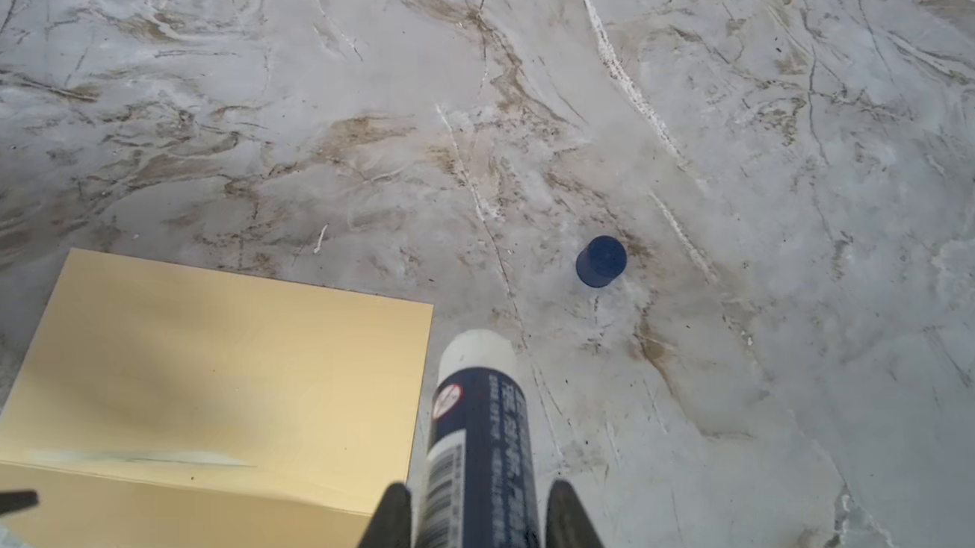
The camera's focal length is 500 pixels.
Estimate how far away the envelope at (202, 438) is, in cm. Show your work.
Real span ≈ 21.9 cm
Edge pixels: (5, 408), (407, 471)
Span in pixels = √((407 - 5)² + (471 - 408)²) = 407 px
Depth = focal length · real span / span in pixels = 500 · 21.9 / 407 = 26.9 cm
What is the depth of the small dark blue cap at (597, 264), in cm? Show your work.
Real span ≈ 3.2 cm
Edge pixels: (582, 280), (620, 242)
Span in pixels = √((620 - 582)² + (280 - 242)²) = 54 px
Depth = focal length · real span / span in pixels = 500 · 3.2 / 54 = 29.6 cm
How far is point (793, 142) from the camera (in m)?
0.366
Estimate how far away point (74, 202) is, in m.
0.312
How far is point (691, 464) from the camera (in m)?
0.288
